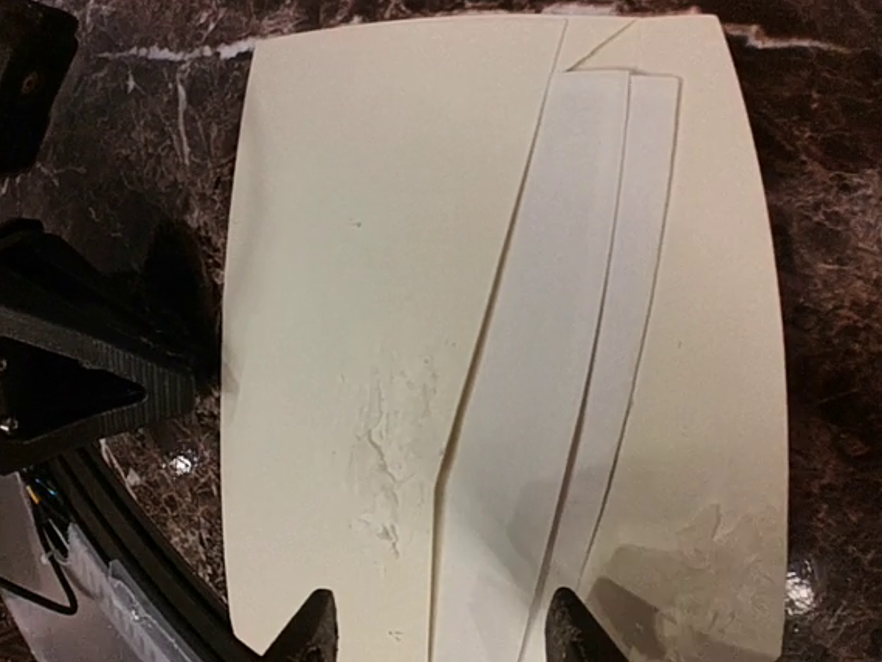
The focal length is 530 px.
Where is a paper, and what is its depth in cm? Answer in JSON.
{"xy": [501, 489], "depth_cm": 11.8}
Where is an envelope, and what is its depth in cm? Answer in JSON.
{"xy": [389, 149], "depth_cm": 12.2}
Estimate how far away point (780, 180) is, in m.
0.082
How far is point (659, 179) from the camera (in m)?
0.093
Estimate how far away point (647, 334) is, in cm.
9.8
